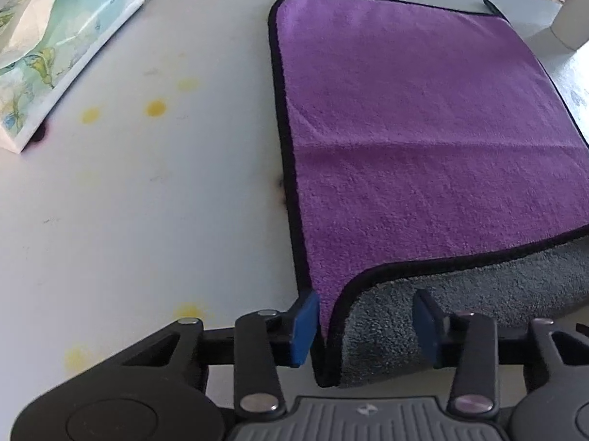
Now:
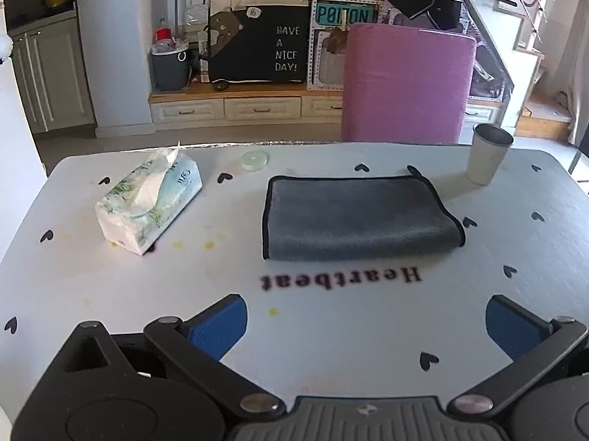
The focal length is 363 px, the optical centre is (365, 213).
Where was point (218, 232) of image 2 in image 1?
[173, 80]
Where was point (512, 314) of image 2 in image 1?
on the gripper
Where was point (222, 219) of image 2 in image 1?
[183, 54]
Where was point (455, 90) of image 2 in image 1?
out of view
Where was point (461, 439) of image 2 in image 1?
on the gripper
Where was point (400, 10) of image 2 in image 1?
out of view
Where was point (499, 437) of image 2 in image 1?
on the gripper
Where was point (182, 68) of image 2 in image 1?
out of view
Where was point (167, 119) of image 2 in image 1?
out of view
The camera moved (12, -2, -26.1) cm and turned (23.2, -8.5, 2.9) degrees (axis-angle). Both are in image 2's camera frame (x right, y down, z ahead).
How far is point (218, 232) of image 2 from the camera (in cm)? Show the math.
Same point in image 1: (173, 80)
Lens distortion: too large to triangulate
Estimated depth ≈ 51.1 cm
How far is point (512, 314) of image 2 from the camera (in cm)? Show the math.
Same point in image 1: it moves with the camera, so can't triangulate
Estimated depth ≈ 11.9 cm
